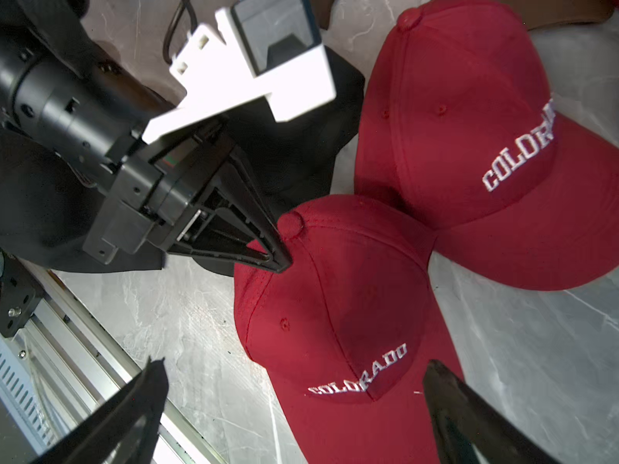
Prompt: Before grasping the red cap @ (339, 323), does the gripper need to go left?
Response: no

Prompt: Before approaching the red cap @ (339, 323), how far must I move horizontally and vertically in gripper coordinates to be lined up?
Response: right 27 mm; down 34 mm

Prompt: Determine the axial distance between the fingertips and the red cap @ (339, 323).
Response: 57 mm

